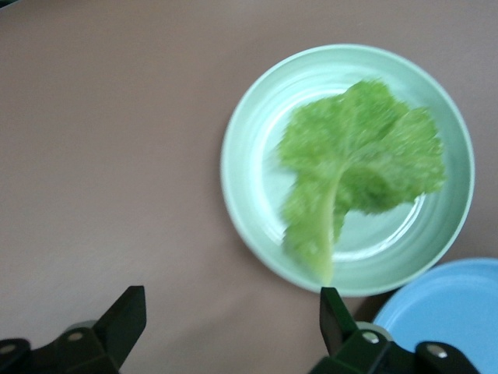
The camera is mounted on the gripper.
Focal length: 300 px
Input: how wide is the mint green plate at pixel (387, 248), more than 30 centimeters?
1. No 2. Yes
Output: 1
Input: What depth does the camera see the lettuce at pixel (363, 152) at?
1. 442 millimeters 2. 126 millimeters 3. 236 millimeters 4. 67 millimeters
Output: 3
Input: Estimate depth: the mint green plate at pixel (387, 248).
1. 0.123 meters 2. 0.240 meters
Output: 2
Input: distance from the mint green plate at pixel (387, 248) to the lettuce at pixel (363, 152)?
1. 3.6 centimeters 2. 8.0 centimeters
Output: 2
